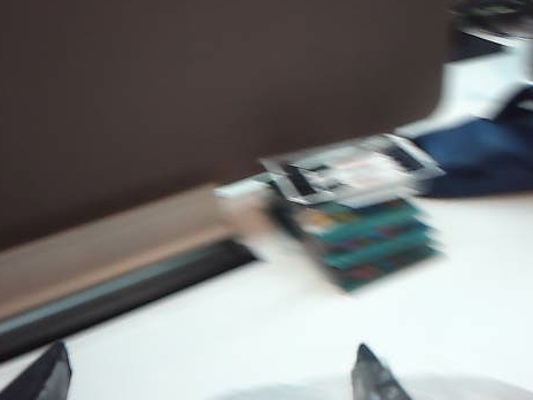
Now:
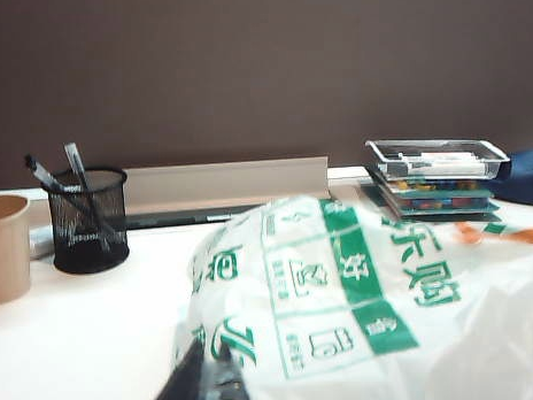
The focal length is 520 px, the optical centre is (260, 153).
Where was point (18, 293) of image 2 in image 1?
out of view
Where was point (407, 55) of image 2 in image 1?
[292, 39]
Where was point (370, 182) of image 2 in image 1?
[270, 200]
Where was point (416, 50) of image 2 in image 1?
[302, 30]
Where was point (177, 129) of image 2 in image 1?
[3, 197]
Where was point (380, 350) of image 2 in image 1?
out of view
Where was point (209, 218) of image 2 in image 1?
[77, 321]
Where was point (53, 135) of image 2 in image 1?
out of view
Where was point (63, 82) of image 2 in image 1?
out of view
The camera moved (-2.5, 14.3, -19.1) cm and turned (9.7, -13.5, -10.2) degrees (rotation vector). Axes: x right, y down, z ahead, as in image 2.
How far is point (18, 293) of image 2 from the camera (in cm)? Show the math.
Match in image 1: out of view, so can't triangulate
Depth ≈ 53.2 cm
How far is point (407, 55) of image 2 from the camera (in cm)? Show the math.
Match in image 1: (292, 39)
Lens distortion: small
With the camera's turn undone = (292, 39) rotated by (-9.7, 13.5, 10.2) degrees = (429, 144)
Shift in y = 144 - 55 = 89 px
Pixels from centre = 144 - 153 = -9 px
Depth = (focal length * move down - pixels from centre * move ahead) / shift = (520 * 14.3 - (-9) * (-19.1)) / 89 = (7436 - 171.9) / 89 = 7264.1 / 89 = 81.6 cm
